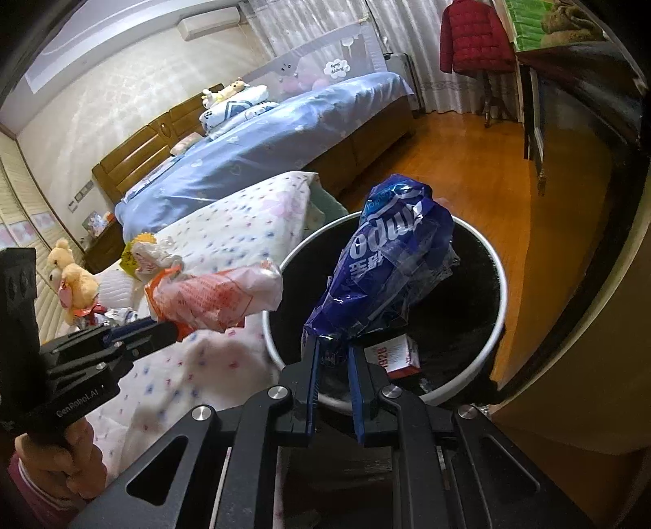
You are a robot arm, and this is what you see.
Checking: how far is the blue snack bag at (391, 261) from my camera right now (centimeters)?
10.5 cm, roughly.
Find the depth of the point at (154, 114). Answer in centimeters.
Close to 173.3 cm.
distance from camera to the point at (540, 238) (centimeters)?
I'd say 34.2 cm.
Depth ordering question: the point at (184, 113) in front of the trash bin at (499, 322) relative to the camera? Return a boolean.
False
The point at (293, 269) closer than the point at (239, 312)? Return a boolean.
False
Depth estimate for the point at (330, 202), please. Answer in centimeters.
About 44.7 cm from the camera.
